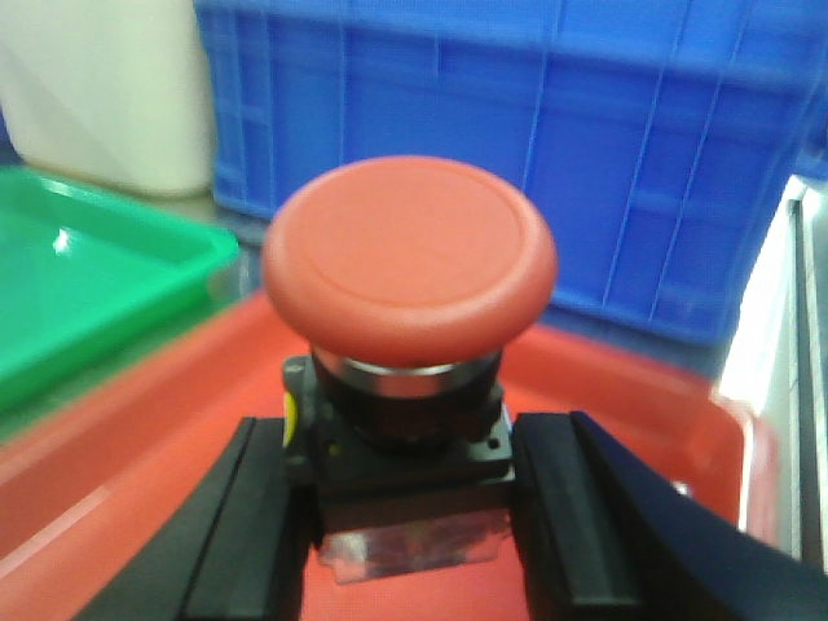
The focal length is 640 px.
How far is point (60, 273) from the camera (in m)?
0.42
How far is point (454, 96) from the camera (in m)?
0.40
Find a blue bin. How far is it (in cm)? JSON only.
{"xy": [651, 122], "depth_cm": 34.2}
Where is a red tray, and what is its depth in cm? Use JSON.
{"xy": [96, 478], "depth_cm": 24.9}
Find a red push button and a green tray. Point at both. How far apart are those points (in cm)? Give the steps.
Red push button: pixel (406, 261), depth ≈ 7.8 cm
Green tray: pixel (98, 265), depth ≈ 43.6 cm
Difference in the image plane ≈ 21.2 cm
Depth difference = 43.6 - 7.8 = 35.8 cm
Distance = √(difference in the image plane² + depth difference²) = √(21.2² + 35.8²) = 41.6 cm
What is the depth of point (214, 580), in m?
0.07
